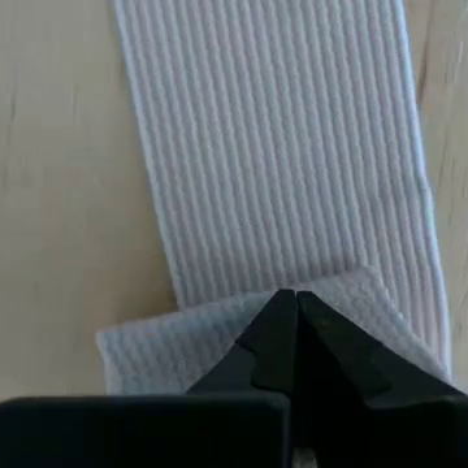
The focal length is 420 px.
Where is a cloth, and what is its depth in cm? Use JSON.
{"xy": [271, 79], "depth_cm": 11.1}
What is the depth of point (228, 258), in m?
0.114
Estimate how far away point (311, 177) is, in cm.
11.2
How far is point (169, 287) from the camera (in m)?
0.116
